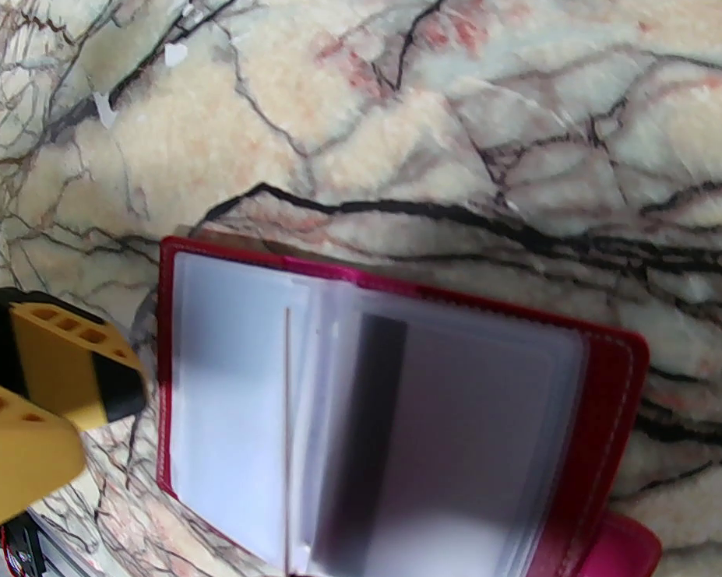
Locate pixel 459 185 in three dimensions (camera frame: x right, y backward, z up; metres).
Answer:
(0.024, -0.123, 0.025)

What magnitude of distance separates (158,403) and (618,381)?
0.171 m

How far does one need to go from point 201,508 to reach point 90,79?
210mm

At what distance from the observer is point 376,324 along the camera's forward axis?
127 mm

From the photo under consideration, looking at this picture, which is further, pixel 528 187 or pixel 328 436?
pixel 328 436

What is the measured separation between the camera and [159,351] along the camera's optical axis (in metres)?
0.180

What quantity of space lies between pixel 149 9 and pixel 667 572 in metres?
0.273

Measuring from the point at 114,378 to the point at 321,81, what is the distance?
11.9 centimetres

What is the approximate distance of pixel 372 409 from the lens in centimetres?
12.8

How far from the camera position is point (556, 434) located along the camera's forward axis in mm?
103

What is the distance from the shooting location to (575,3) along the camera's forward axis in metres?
0.101

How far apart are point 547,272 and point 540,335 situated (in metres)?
0.015

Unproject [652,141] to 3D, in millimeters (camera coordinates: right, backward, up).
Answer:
(64, -96, 31)

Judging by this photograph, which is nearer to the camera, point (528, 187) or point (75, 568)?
point (528, 187)

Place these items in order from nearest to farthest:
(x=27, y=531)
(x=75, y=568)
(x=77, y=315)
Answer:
1. (x=77, y=315)
2. (x=75, y=568)
3. (x=27, y=531)

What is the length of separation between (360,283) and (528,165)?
52 mm

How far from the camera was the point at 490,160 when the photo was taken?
118 mm

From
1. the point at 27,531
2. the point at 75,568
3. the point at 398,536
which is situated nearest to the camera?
the point at 398,536

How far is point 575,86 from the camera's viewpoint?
10.4cm

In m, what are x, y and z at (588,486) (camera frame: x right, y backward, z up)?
(0.051, -0.100, -0.042)

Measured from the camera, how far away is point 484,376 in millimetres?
111

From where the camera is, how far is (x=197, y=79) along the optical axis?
0.175 metres

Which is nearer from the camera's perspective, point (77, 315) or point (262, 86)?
point (262, 86)
